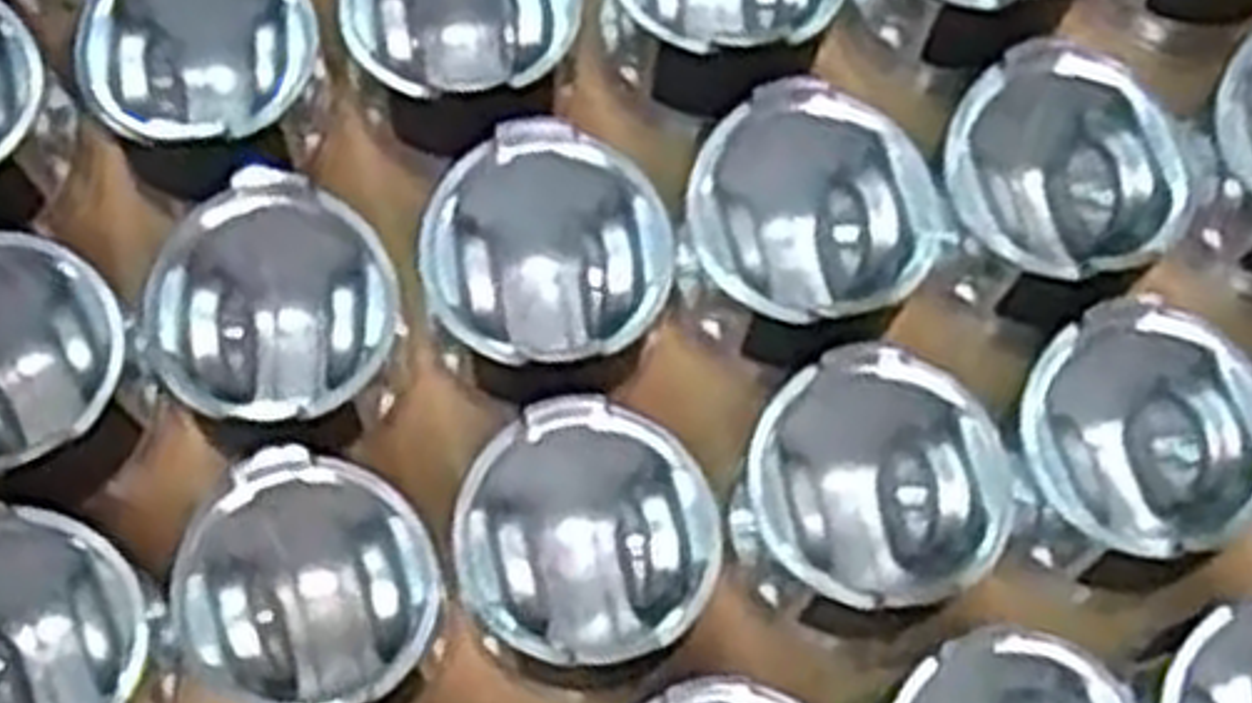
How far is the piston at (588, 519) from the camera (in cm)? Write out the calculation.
Endpoints: (588, 396), (588, 675)
Actual size ~ 9.1 cm
Apparent size = 675 - 396 = 279 px
Focal length ~ 1830 px
Distance from the camera = focal length * actual size / apparent size = 1830 * 9.1 / 279 = 59.7 cm
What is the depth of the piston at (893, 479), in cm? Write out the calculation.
Endpoints: (740, 477), (1015, 479)
Actual size ~ 9.0 cm
Apparent size = sqrt((1015 - 740)**2 + (479 - 477)**2) = 275 px
Distance from the camera = focal length * actual size / apparent size = 1830 * 9.0 / 275 = 59.9 cm
